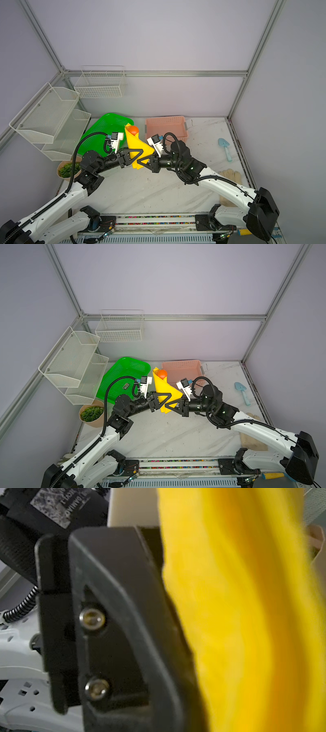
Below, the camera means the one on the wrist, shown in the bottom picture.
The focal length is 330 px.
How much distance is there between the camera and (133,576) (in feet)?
0.259

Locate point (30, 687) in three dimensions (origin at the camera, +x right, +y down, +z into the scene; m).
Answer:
(-0.152, 0.086, 0.427)

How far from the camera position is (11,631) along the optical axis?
12.94 inches

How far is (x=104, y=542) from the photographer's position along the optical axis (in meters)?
0.097

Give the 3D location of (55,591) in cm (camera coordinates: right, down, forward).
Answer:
(-4.0, -0.7, 13.5)

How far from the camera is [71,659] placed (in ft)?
0.457

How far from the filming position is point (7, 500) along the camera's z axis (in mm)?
187

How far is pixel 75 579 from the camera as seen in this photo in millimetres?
105

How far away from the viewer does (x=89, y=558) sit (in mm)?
91

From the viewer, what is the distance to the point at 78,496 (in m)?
0.198

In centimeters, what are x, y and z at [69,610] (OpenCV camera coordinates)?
(-3.5, 0.0, 13.8)

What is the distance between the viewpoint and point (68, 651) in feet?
0.456
